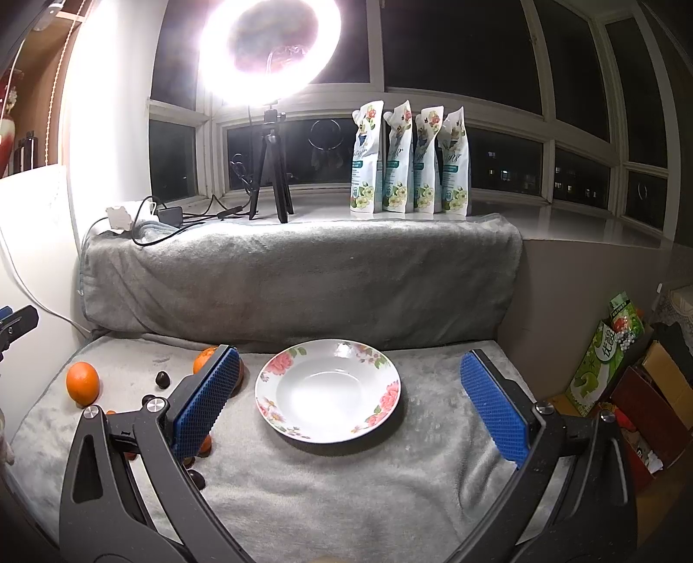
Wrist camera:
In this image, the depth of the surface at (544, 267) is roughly 37.2 centimetres.
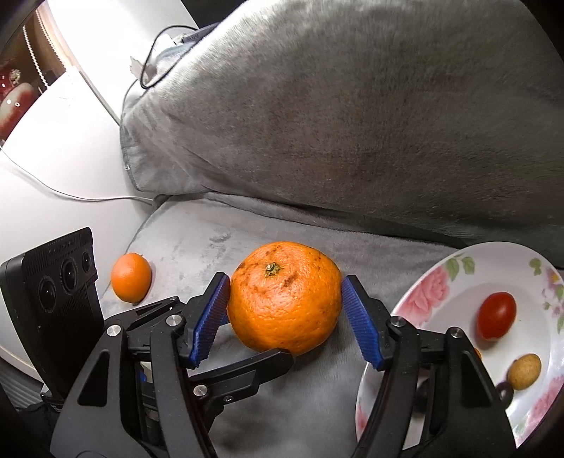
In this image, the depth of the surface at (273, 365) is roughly 9.1 centimetres.
